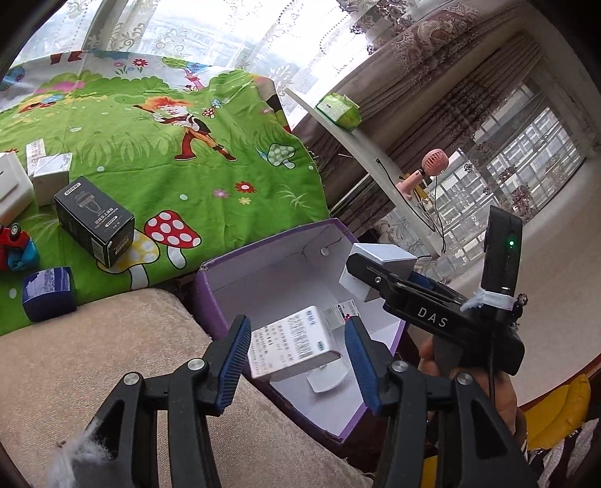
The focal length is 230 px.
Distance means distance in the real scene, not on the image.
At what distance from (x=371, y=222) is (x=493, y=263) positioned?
151.9 cm

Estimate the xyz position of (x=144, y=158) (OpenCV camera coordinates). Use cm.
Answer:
(-20.3, -13.6, 24.0)

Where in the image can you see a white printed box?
(289, 342)

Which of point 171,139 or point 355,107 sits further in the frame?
point 355,107

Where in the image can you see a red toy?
[14, 240]

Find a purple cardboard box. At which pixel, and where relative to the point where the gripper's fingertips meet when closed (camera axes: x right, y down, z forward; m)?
(210, 296), offset (-0.077, -0.001, 0.068)

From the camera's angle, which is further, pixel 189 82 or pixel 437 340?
pixel 189 82

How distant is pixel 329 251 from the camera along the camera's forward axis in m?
0.466

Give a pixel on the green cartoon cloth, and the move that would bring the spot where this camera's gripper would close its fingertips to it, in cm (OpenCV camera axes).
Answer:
(210, 158), offset (-13.4, -19.5, 19.4)

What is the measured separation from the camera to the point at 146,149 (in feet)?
0.819

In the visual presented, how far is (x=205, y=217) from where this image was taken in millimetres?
253

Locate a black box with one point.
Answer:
(94, 222)

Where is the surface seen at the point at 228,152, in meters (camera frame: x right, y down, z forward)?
(-0.118, -0.186, 0.360)

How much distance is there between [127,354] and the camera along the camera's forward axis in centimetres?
10.1

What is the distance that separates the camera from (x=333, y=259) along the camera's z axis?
18.36 inches

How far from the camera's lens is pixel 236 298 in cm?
33.9

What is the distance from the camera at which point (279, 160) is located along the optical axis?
16.56 inches

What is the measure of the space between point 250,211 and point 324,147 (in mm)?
952

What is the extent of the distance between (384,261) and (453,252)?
172.8cm

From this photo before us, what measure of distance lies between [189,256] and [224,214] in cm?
8.0

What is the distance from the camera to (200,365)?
73 mm

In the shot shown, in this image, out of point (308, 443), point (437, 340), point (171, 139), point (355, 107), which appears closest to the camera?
point (308, 443)

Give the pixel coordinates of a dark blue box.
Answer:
[49, 293]
